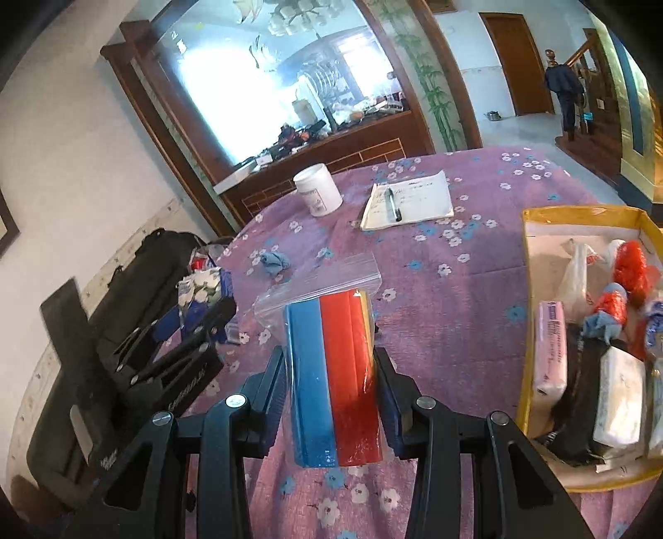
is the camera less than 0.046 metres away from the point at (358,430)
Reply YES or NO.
NO
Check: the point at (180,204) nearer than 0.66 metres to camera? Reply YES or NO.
NO
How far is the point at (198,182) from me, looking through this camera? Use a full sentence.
The camera's distance to the point at (198,182) comes out to 1.53 metres.
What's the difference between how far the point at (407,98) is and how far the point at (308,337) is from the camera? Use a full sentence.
Measured from the camera, the point at (407,98) sits behind the point at (308,337) by 0.76 metres.
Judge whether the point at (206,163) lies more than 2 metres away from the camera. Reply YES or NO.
NO
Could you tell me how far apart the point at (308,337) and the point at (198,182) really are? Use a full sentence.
A string stretched from the point at (308,337) to the point at (198,182) would measure 1.85 metres.
